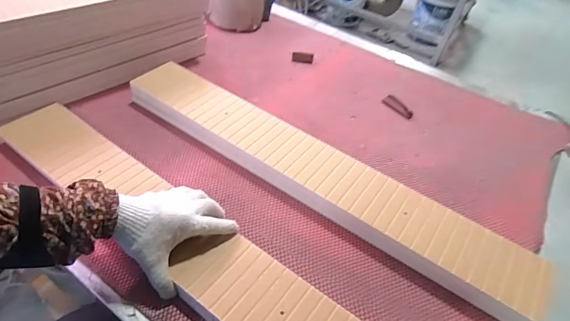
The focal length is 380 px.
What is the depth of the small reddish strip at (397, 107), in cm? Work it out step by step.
Edges: (384, 97), (413, 117)
True size ~ 7.8 cm
Size in pixels = sqrt((413 - 384)**2 + (117 - 97)**2) = 35 px
Distance = focal length * true size / size in pixels = 380 * 7.8 / 35 = 84.7 cm
